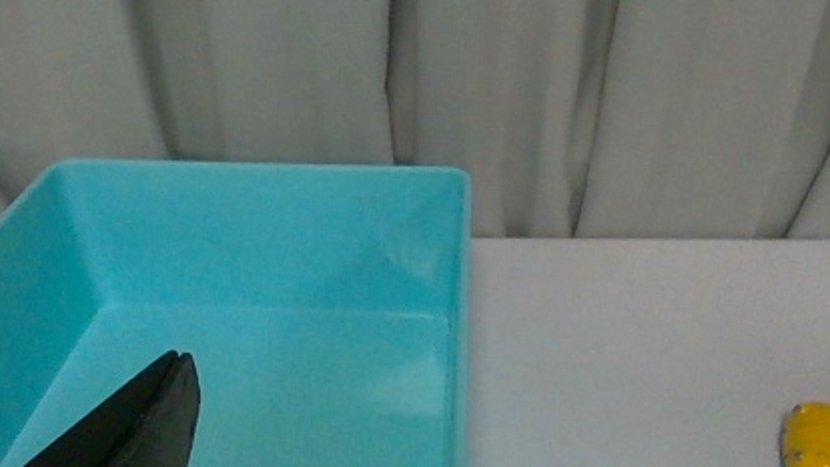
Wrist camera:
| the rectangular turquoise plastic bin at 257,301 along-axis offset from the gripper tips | 31.6 centimeters |
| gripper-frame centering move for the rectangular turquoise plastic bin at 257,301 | 11.7 centimeters to the left; 23.7 centimeters down |
